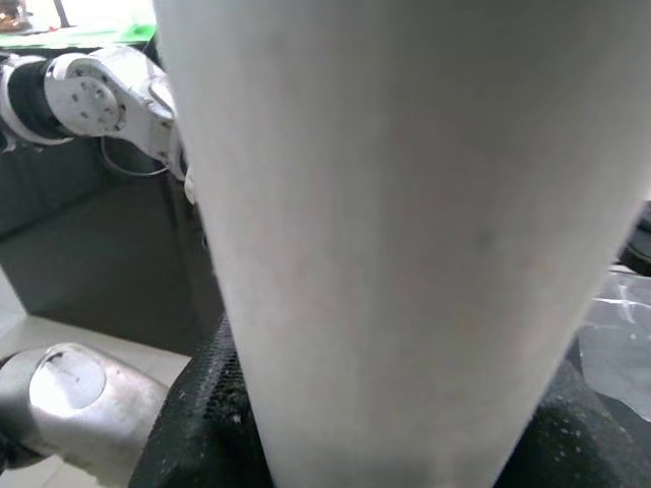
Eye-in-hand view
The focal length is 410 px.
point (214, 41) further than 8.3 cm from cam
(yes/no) no
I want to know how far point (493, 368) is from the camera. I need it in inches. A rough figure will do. about 2 in
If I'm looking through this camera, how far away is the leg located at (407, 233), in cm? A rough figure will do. about 4 cm
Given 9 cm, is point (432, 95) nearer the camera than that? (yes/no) yes
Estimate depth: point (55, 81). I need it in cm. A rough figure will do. about 29 cm
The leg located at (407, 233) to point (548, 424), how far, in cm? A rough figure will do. about 4 cm
